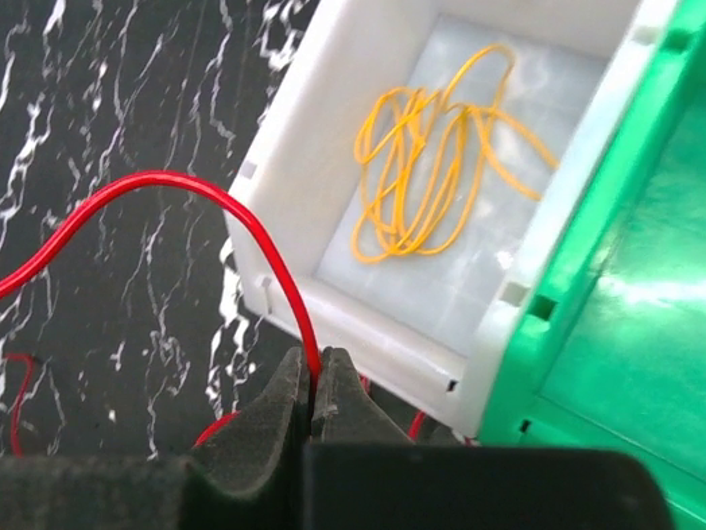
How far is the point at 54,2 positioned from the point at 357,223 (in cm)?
29.1

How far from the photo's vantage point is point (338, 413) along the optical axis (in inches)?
3.75

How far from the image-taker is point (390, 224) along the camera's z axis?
284mm

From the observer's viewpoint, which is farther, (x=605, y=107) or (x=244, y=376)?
(x=244, y=376)

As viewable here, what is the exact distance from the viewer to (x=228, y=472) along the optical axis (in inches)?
2.81

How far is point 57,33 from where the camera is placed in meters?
0.402

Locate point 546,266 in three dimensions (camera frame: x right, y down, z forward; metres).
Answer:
(0.060, 0.001, 0.182)

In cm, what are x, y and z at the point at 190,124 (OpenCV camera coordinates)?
(-9.5, -8.2, 34.5)

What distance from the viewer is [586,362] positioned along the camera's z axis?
0.242 metres

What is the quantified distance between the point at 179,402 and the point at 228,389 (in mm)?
32

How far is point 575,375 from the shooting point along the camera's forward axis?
0.243 meters

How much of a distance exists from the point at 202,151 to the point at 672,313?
254 mm

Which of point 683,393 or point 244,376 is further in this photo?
point 244,376

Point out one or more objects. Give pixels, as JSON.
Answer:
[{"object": "pinched red cable", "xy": [96, 201]}]

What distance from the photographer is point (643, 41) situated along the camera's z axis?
0.181 metres

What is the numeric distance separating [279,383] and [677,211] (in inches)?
7.79

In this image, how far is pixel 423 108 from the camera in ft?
0.940
